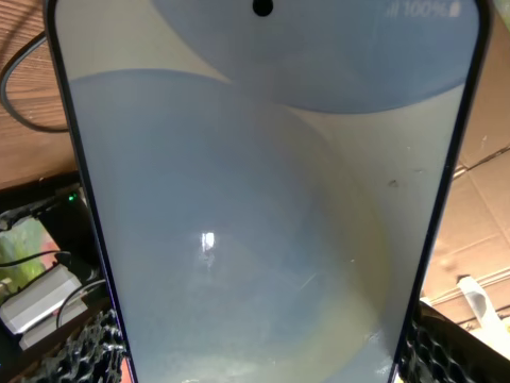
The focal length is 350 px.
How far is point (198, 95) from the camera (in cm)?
6.3
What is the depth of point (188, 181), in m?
0.070
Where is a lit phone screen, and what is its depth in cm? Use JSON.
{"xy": [267, 192], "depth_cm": 7.1}
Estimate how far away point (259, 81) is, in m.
0.062
